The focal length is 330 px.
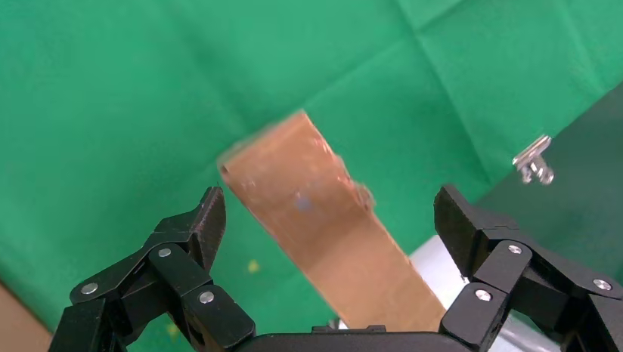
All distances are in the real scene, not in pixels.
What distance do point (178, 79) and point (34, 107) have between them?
0.138 m

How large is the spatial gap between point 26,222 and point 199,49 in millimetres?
252

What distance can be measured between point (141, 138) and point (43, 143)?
90 mm

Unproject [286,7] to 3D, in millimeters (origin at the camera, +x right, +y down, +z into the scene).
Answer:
(-28, -195, 381)

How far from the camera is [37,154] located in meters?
0.323

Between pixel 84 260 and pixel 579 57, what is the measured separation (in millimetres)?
757

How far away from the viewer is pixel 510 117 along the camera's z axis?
0.506 metres

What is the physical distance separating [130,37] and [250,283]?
1.018 feet

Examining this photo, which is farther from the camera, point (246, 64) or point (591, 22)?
point (591, 22)

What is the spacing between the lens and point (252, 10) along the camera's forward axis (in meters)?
0.369

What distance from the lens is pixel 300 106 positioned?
40.2 centimetres

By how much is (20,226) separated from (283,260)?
11.13 inches

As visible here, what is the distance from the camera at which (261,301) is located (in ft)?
1.388

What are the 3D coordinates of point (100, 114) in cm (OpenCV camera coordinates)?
(-21.8, -6.4, 33.6)

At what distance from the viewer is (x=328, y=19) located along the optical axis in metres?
0.398

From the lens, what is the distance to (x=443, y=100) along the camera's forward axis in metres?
0.465

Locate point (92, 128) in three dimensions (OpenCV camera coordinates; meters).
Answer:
(-0.226, -0.049, 0.335)

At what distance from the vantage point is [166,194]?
367 millimetres

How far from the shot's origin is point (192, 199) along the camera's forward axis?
0.377 meters

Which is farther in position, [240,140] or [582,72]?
[582,72]

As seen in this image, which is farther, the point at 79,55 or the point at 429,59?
the point at 429,59
